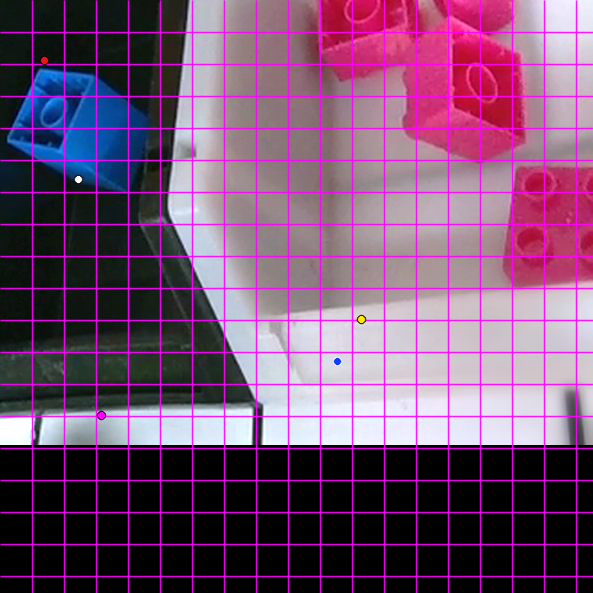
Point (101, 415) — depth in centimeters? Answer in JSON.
{"value_cm": 26.5}
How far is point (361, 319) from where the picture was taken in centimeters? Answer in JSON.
{"value_cm": 18.0}
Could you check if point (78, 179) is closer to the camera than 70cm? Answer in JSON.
{"value": true}
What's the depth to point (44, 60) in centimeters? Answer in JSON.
{"value_cm": 30.1}
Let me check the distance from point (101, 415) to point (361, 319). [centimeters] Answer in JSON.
{"value_cm": 13.2}
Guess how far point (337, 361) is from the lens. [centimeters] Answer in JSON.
{"value_cm": 18.6}
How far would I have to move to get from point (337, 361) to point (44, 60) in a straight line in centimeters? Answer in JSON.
{"value_cm": 19.4}
